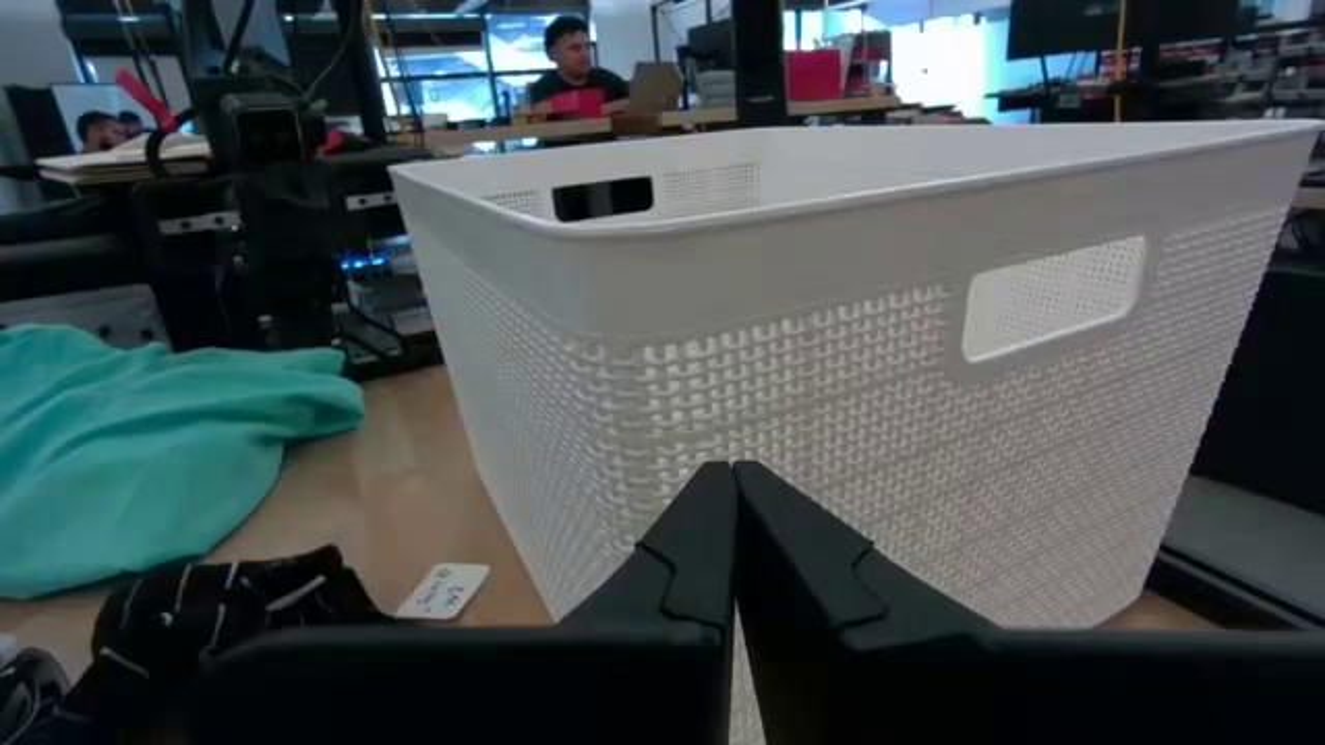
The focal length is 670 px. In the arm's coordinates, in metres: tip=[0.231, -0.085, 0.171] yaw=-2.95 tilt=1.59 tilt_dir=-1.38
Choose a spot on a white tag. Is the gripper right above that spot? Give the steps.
White tag: at (439, 599)
Spot straight below the gripper: below the image
Error right in the image ≈ -0.152 m
Error up in the image ≈ 0.212 m
Image right, in the arm's axes = (cos(yaw), sin(yaw)) = (cos(-2.95), sin(-2.95)) = (-0.982, -0.190)
Image up, in the arm's axes = (-sin(yaw), cos(yaw)) = (0.190, -0.982)
Move = error right × image right + error up × image up = -0.152 × (-0.982, -0.190) + 0.212 × (0.190, -0.982) = (0.190, -0.179) m
New position = tip + move = (0.231, -0.085) + (0.190, -0.179) = (0.421, -0.264) m
Length of the move = √(0.190² + (-0.179)²) = 0.261 m
Lined up (within 0.02 m)? 0.261 ≥ 0.02, so no
